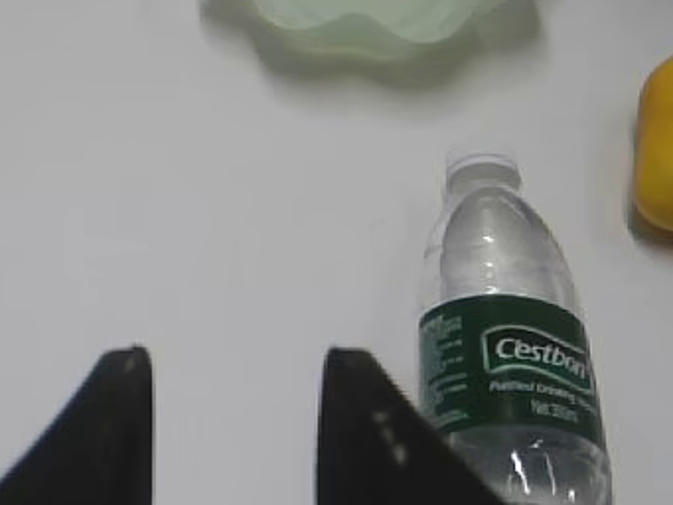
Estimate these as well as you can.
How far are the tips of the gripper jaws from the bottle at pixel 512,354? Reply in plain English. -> The distance from the fingertips to the bottle at pixel 512,354 is 0.249 metres.
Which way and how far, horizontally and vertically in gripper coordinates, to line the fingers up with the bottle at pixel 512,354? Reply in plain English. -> To line the gripper up with the bottle at pixel 512,354 in its own frame, it should move 0.103 metres to the right and 0.114 metres down.
